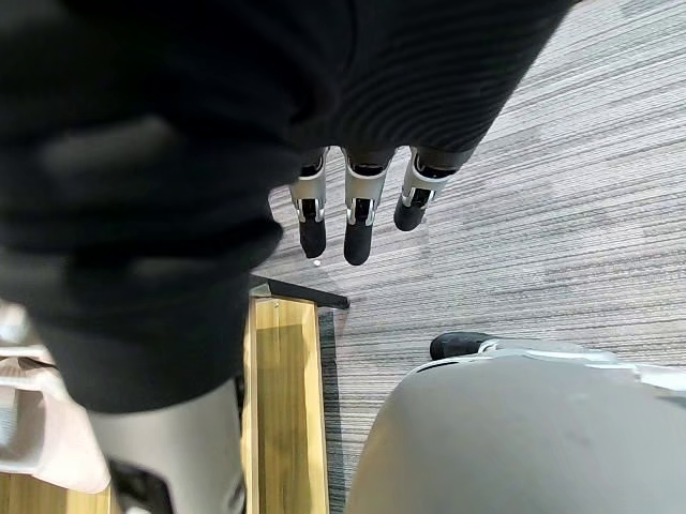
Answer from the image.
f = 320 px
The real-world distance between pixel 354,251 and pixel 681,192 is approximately 54.3 centimetres.
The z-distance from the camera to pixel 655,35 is 47.7 centimetres.
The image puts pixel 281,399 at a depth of 59.8 centimetres.
